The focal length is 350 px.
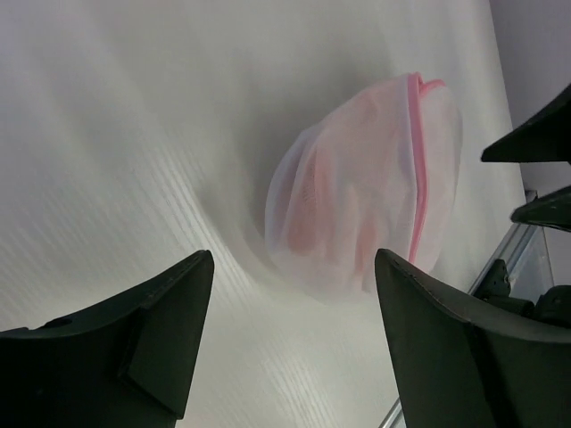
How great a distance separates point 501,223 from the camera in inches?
23.30

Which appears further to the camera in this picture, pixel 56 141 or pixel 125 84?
pixel 125 84

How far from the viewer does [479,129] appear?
52.7 cm

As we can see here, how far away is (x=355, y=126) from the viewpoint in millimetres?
229

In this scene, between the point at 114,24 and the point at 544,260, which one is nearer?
the point at 114,24

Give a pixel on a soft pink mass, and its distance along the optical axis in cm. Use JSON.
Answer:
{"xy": [308, 209], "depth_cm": 23.5}

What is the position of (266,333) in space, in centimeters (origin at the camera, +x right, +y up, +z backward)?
(-2.0, -9.8, -28.7)

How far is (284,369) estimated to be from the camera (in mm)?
300

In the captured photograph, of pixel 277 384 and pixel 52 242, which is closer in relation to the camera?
pixel 52 242

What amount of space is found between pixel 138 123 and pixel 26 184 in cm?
7.1

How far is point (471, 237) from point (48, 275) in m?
0.521

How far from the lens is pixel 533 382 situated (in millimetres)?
54

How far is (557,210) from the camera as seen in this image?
0.844ft

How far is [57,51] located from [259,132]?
0.136 metres

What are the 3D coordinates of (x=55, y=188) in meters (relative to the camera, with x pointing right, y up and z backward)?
(-0.132, 0.015, -0.194)

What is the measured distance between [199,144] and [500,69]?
1.837ft

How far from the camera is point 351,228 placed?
229 millimetres

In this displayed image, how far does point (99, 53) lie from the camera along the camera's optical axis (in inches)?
8.09
